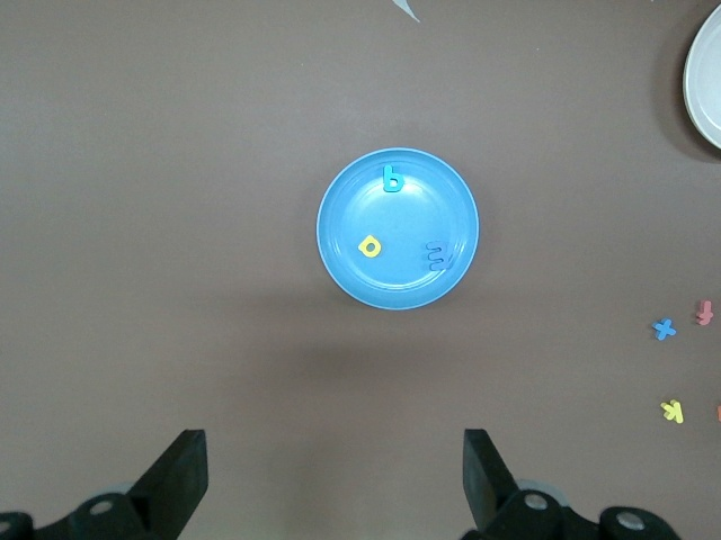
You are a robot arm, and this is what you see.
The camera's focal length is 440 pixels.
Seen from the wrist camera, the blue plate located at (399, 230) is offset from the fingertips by 54 mm right.
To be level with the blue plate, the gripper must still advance 392 mm.
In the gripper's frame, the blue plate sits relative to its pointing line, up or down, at 85 mm up.
